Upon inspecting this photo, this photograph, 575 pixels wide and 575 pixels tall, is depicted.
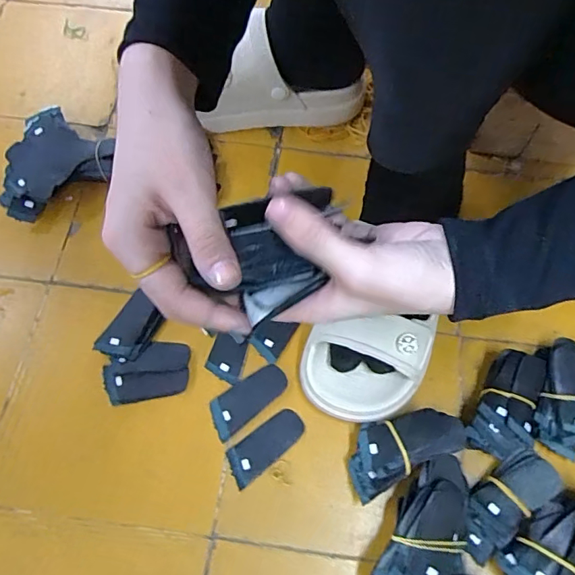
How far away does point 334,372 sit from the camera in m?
0.401

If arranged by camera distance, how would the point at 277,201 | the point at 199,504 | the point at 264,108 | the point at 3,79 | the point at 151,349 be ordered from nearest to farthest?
the point at 277,201
the point at 199,504
the point at 151,349
the point at 264,108
the point at 3,79

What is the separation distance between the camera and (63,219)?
1.615ft

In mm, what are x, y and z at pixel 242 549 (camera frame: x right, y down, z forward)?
(-36, 209, 377)

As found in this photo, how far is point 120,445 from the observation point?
413 mm

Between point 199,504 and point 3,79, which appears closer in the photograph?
point 199,504

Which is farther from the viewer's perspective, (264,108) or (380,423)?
(264,108)

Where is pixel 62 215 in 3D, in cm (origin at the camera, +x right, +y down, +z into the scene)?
(-23.5, -7.5, 49.4)

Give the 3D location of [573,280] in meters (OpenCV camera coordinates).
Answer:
(0.144, -0.004, 0.239)

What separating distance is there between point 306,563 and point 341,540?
1.30 inches

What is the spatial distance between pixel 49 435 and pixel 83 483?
0.170ft

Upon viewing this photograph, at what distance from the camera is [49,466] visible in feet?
1.313

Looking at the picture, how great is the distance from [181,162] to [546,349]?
38.0 cm

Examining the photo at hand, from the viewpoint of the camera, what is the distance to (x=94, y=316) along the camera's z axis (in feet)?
1.515

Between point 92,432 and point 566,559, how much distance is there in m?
0.390

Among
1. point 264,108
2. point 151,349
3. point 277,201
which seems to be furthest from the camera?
point 264,108

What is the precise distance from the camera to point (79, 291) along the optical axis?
1.527 ft

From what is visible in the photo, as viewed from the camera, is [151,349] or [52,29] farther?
[52,29]

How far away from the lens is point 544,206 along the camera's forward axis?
0.818ft

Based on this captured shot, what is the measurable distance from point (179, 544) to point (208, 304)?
24.1 cm

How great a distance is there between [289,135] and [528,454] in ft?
1.315

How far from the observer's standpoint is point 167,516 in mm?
385

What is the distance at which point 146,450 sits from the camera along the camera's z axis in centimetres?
41.1
